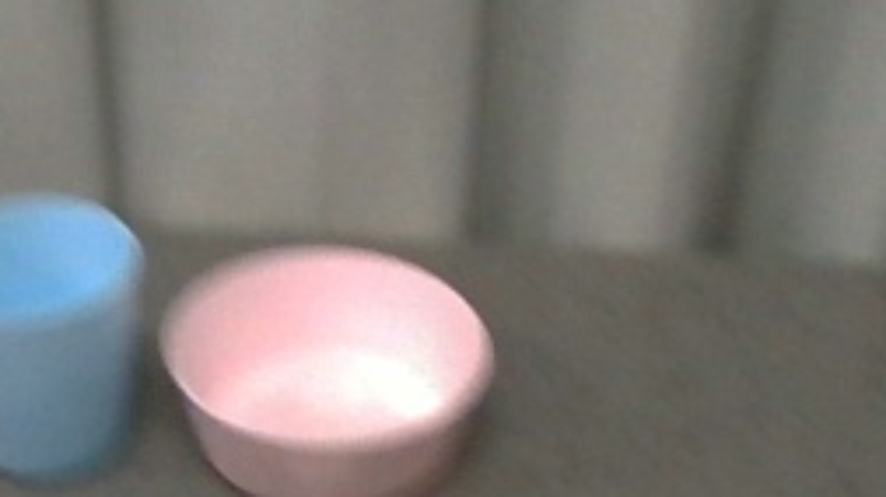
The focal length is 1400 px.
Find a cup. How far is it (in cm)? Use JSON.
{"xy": [26, 281], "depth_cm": 53.7}
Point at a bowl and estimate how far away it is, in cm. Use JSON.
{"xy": [330, 365], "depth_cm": 57.6}
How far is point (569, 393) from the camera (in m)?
0.578
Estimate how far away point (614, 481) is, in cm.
53.4
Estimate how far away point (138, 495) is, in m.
0.518
